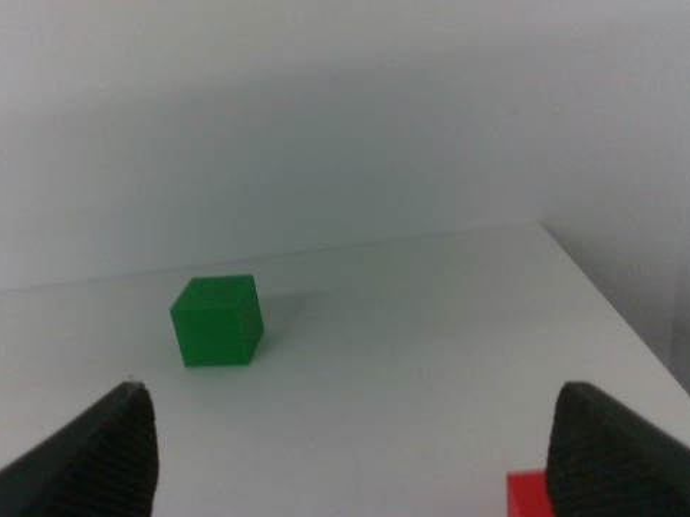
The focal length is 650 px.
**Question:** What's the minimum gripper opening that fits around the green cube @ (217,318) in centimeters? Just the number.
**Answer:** 6.9

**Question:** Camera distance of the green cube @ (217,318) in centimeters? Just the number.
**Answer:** 46.9

